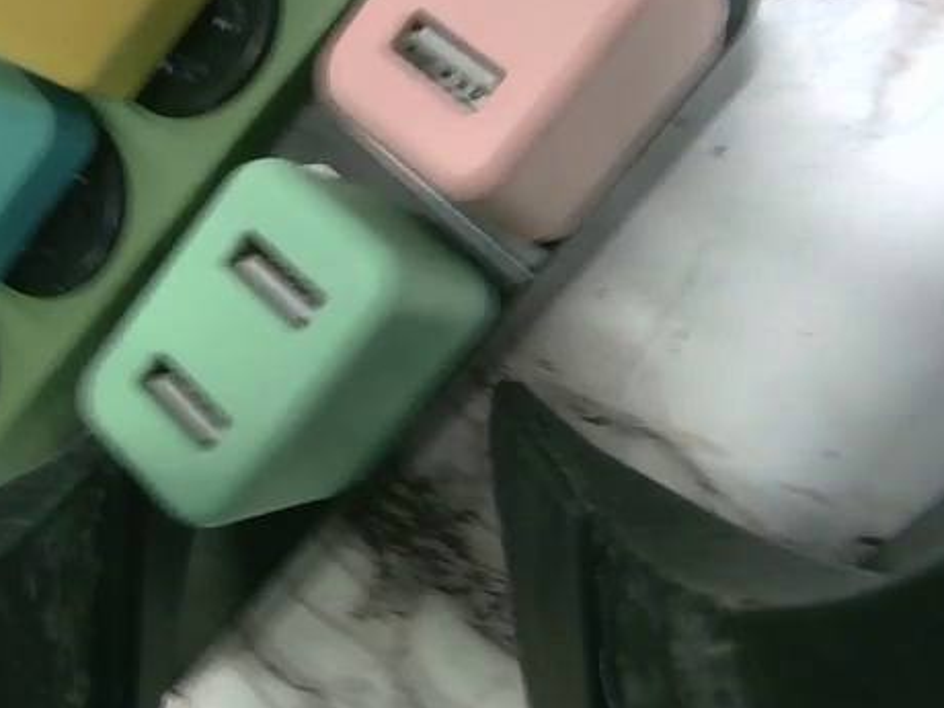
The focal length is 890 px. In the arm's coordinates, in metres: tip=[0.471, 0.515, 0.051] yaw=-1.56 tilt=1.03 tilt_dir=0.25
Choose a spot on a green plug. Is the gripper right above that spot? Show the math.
Green plug: pixel (290, 341)
Going straight down, the gripper lands at: (397, 398)
Error right in the picture: about 0.016 m (measured parallel to the ground, though from here the point appears left of the landing spot)
Error up in the picture: about 0.008 m
Picture right, in the arm's axes = (cos(yaw), sin(yaw)) = (cos(-1.56), sin(-1.56)) = (0.011, -1.000)
Picture up, in the arm's axes = (-sin(yaw), cos(yaw)) = (1.000, 0.011)
Move = error right * picture right + error up * picture up = 0.016 * (0.011, -1.000) + 0.008 * (1.000, 0.011) = (0.008, -0.016) m
Target = tip + move = (0.471, 0.515) + (0.008, -0.016) = (0.479, 0.499) m
Length of the move = sqrt(0.008^2 + (-0.016)^2) = 0.018 m
Lined up (within 0.02 m)? 0.018 < 0.02, so yes
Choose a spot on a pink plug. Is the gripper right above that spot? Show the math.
Pink plug: pixel (526, 7)
Going straight down, the gripper lands at: (397, 398)
Error right in the picture: about 0.041 m
Error up in the picture: about 0.045 m
Picture right, in the arm's axes = (cos(yaw), sin(yaw)) = (cos(-1.56), sin(-1.56)) = (0.011, -1.000)
Picture up, in the arm's axes = (-sin(yaw), cos(yaw)) = (1.000, 0.011)
Move = error right * picture right + error up * picture up = 0.041 * (0.011, -1.000) + 0.045 * (1.000, 0.011) = (0.045, -0.041) m
Target = tip + move = (0.471, 0.515) + (0.045, -0.041) = (0.516, 0.474) m
Length of the move = sqrt(0.045^2 + (-0.041)^2) = 0.061 m
Lined up (within 0.02 m)? 0.061 >= 0.02, so no
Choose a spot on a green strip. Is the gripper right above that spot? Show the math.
Green strip: pixel (208, 99)
Going straight down, the gripper lands at: (397, 398)
Error right in the picture: about -0.022 m
Error up in the picture: about 0.052 m
Picture right, in the arm's axes = (cos(yaw), sin(yaw)) = (cos(-1.56), sin(-1.56)) = (0.011, -1.000)
Picture up, in the arm's axes = (-sin(yaw), cos(yaw)) = (1.000, 0.011)
Move = error right * picture right + error up * picture up = -0.022 * (0.011, -1.000) + 0.052 * (1.000, 0.011) = (0.052, 0.023) m
Target = tip + move = (0.471, 0.515) + (0.052, 0.023) = (0.523, 0.538) m
Length of the move = sqrt(0.052^2 + 0.023^2) = 0.057 m
Lined up (within 0.02 m)? 0.057 >= 0.02, so no
